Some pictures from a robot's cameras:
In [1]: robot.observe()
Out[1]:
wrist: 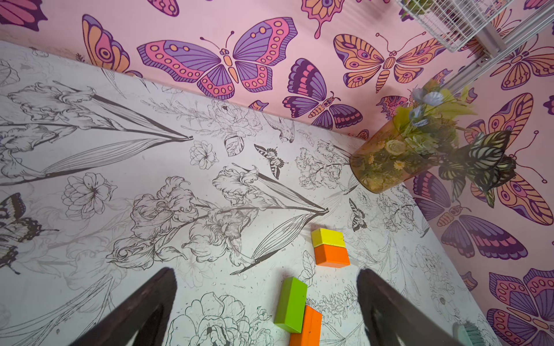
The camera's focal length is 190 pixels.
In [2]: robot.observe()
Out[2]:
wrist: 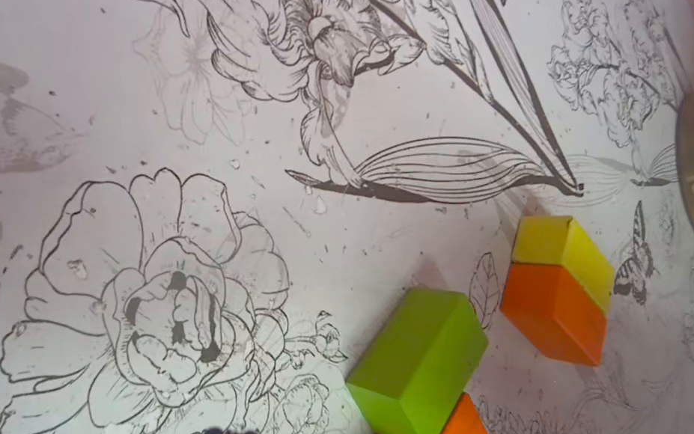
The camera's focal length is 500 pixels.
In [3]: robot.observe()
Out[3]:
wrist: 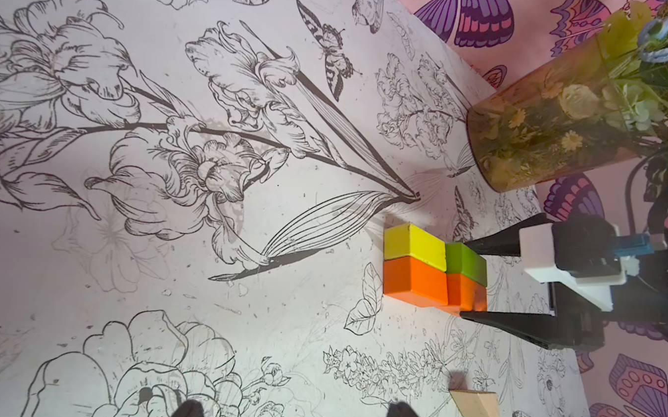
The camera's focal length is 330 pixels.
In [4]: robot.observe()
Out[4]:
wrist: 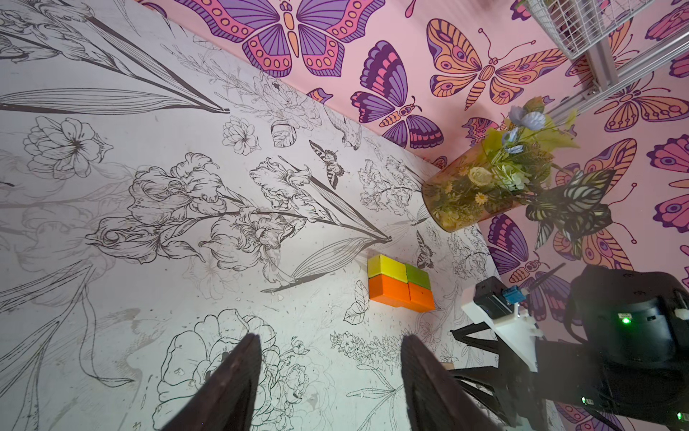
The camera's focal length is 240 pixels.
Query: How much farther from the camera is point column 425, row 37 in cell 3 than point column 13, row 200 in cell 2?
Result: 16.0 in
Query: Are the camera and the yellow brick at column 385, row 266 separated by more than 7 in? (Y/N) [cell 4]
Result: Y
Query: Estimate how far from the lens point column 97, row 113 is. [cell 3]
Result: Approximately 6.9 in
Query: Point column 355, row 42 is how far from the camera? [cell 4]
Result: Approximately 18.2 in
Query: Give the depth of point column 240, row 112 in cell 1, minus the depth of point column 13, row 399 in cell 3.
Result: 15.2 in
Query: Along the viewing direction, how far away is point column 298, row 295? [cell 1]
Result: Approximately 11.5 in
